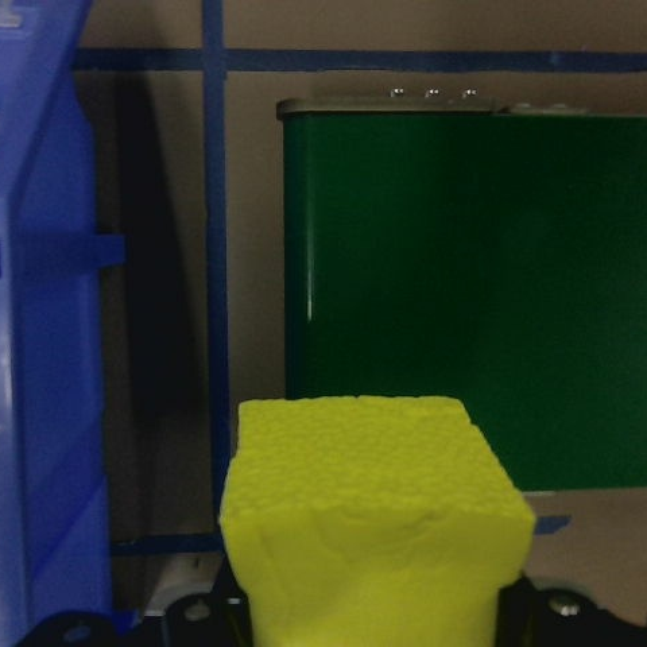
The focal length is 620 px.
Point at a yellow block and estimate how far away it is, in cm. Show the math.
Position in the image: (372, 519)
Endpoints: (220, 521), (535, 521)
Apparent size = 535 − 220 = 315 px
True size ≈ 5.8 cm
Distance = focal length × true size ÷ apparent size = 620 × 5.8 ÷ 315 = 11.4 cm
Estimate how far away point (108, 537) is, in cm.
31.3
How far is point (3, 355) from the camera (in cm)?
17.2
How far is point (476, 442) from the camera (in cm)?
13.6
